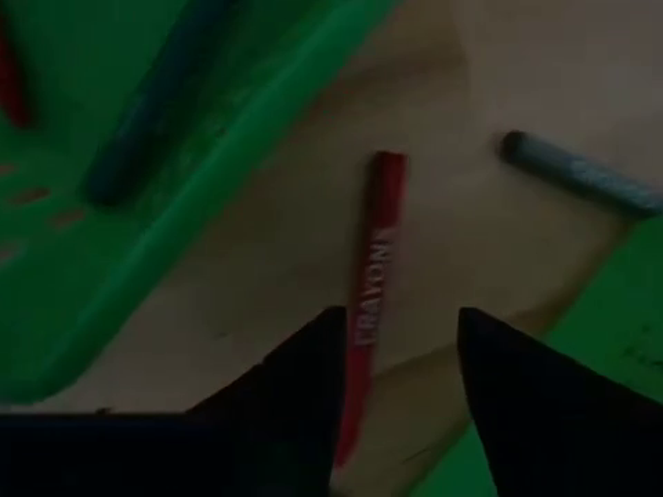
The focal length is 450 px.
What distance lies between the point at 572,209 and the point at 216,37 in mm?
108

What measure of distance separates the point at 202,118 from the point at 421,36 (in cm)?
5.8

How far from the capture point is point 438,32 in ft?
0.37

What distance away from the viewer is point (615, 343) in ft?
0.34

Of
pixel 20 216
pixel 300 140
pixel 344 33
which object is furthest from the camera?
pixel 300 140

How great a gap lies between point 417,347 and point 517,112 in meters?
0.07

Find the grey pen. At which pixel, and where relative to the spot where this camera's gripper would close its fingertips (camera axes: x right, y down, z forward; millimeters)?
(586, 176), offset (55, -41, 15)

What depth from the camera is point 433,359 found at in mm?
133

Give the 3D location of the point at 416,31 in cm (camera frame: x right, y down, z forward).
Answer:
(2.2, -5.5, 11.2)

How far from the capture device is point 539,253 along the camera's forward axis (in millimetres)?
131

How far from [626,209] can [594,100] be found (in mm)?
35

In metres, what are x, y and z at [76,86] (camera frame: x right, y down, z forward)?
(-0.054, -0.035, 0.100)

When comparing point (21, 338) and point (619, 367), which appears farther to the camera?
point (619, 367)

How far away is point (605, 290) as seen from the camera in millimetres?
123

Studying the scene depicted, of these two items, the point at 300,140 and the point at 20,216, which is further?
the point at 300,140

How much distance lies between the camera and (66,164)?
0.10 m

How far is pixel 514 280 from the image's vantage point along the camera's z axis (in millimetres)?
132

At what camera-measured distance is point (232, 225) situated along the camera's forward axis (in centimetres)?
11.5
